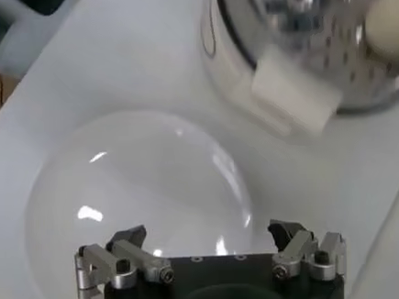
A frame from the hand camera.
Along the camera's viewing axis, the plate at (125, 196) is 431 millimeters out.
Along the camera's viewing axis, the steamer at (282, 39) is 271 millimeters out.
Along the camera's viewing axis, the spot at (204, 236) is 441 millimeters out.
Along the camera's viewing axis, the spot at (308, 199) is 476 millimeters out.
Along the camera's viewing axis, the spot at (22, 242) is 403 millimeters out.
